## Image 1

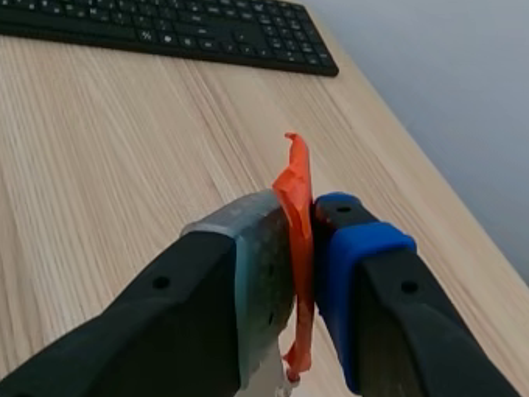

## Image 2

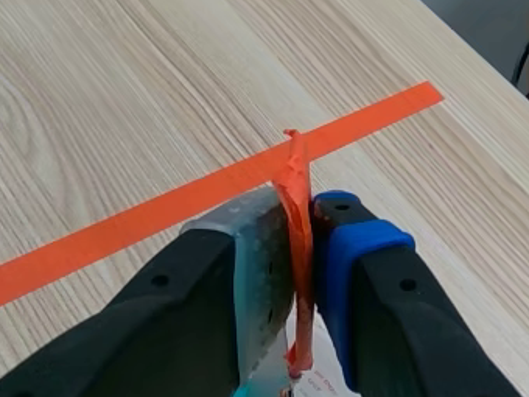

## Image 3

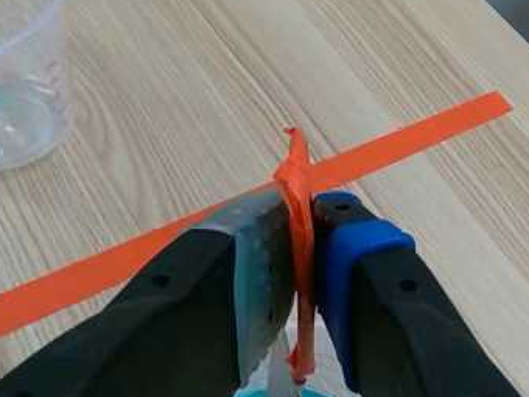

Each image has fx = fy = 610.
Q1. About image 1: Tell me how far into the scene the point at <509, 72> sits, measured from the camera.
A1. 0.725 m

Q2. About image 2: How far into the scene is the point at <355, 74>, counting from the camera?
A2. 0.418 m

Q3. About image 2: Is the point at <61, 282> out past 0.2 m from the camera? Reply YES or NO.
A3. YES

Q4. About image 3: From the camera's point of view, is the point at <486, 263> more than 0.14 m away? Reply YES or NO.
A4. YES

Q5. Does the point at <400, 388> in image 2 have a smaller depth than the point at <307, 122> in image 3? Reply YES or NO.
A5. YES

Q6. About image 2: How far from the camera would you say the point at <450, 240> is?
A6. 0.348 m

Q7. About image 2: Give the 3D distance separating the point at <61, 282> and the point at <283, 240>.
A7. 0.210 m

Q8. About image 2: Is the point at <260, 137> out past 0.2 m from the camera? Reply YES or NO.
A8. YES

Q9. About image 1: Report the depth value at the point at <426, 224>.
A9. 0.528 m

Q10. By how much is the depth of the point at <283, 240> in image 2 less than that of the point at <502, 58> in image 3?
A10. 0.310 m

